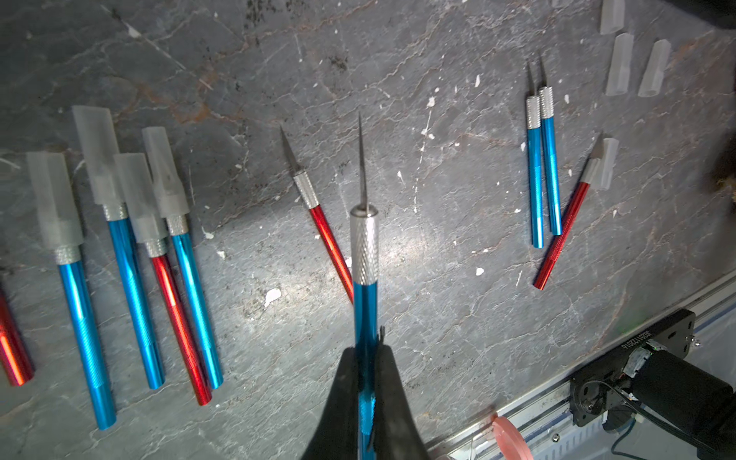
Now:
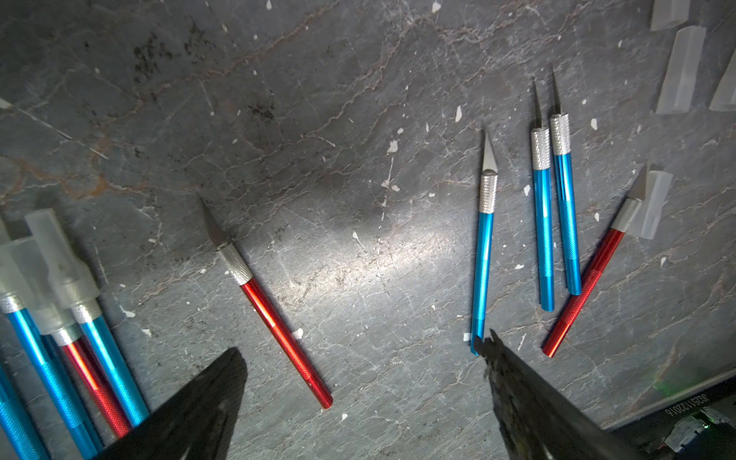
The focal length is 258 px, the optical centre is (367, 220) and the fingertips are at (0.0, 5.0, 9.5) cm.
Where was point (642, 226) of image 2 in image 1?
[601, 180]
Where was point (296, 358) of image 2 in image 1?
[348, 282]
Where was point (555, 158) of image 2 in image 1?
[543, 121]
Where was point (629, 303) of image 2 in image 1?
[594, 248]
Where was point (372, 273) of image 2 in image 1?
[410, 209]
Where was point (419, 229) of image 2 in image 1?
[447, 172]
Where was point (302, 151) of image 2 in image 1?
[365, 99]
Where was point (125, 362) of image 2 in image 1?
[198, 284]
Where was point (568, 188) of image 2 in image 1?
[551, 146]
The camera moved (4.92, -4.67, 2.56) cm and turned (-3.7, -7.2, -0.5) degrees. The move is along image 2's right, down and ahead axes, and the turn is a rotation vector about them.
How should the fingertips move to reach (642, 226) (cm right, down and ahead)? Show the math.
In image 1: (601, 180)
Lens distortion: small
With the camera's turn undone = (601, 180) rotated by (3.7, 7.2, 0.5) degrees = (672, 158)
Shift in y = 158 - 226 = -68 px
Pixels from centre = 158 - 220 = -62 px
Depth = (focal length * move down - pixels from centre * move ahead) / shift = (258 * (-4.67) - (-62) * 2.56) / (-68) = (-1204.86 - (-158.72)) / (-68) = -1046.14 / (-68) = 15.4 cm
Right of the camera = (x - centre x) * depth / focal length = (642 - 367) * 15.4 / 258 = 16.4 cm
Down from the camera = (y - centre y) * depth / focal length = (226 - 220) * 15.4 / 258 = 0.4 cm
From the fingertips = (right, down, depth) - fingertips = (16.4, 0.4, 15.4) - (0.0, 5.0, 9.5) = (16.4, -4.6, 5.9) cm
Between the fingers? no
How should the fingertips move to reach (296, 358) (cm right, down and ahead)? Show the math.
In image 1: (348, 282)
Lens distortion: small
With the camera's turn undone = (348, 282) rotated by (3.7, 7.2, 0.5) degrees = (380, 265)
Shift in y = 265 - 358 = -93 px
Pixels from centre = 265 - 220 = 45 px
Depth = (focal length * move down - pixels from centre * move ahead) / shift = (258 * (-4.67) - 45 * 2.56) / (-93) = (-1204.86 - 115.2) / (-93) = -1320.06 / (-93) = 14.2 cm
Right of the camera ~ -3.9 cm
Down from the camera ~ 7.1 cm
From the fingertips = (right, down, depth) - fingertips = (-3.9, 7.1, 14.2) - (0.0, 5.0, 9.5) = (-3.9, 2.1, 4.7) cm
Between the fingers? no
